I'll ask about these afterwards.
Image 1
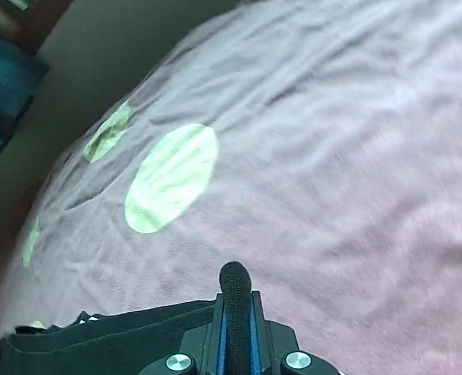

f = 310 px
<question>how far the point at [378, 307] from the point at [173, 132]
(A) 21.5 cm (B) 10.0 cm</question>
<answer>A</answer>
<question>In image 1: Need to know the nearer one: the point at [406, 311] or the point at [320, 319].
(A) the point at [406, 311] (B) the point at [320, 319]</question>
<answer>A</answer>
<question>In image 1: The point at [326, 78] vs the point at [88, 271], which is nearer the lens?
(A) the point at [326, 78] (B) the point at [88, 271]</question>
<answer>A</answer>
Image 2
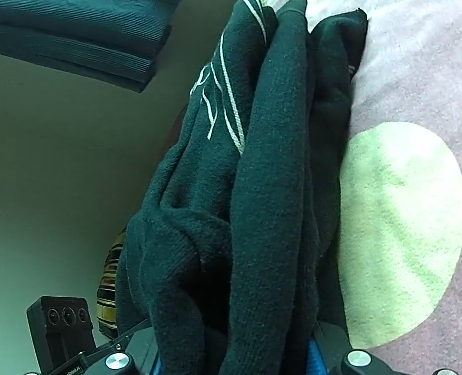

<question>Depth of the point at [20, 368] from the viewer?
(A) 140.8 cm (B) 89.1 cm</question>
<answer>B</answer>
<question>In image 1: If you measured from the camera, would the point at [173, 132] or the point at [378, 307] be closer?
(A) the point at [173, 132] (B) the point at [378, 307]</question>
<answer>B</answer>
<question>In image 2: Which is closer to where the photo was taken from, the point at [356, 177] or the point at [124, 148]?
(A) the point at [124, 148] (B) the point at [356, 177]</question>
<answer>B</answer>
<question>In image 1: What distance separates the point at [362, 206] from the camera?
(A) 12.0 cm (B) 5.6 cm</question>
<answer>A</answer>
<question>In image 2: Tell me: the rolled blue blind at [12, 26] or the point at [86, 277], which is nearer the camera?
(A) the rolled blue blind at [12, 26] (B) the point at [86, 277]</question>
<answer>A</answer>
